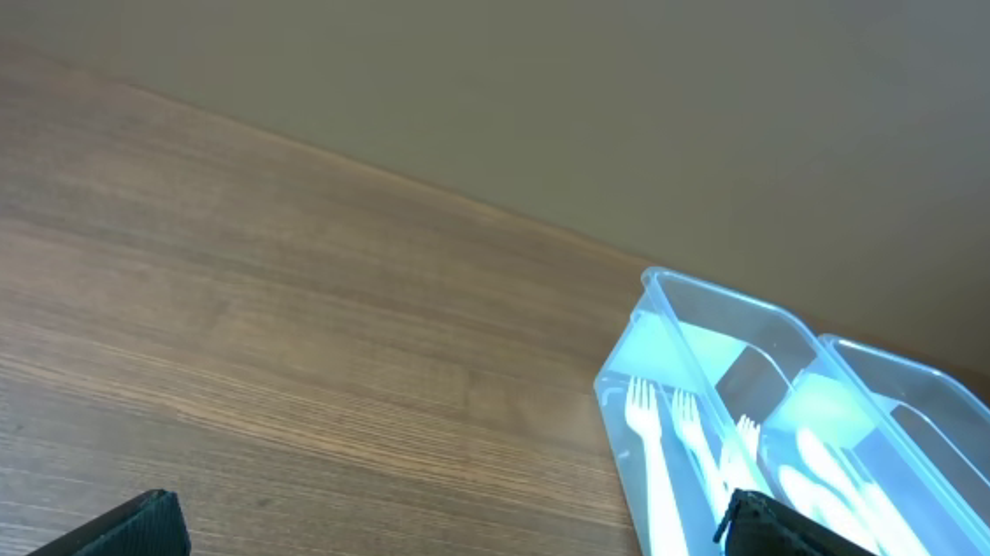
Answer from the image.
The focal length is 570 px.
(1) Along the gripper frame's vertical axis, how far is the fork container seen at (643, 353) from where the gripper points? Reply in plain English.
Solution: The gripper should go 4.8 inches down.
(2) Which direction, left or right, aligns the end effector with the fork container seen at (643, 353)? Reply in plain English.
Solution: Right, judging by the image.
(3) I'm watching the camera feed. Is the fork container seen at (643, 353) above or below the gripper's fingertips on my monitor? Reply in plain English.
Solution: In the image, the fork container seen at (643, 353) is above the gripper's fingertips.
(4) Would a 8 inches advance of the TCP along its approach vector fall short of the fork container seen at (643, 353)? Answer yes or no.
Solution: Yes.
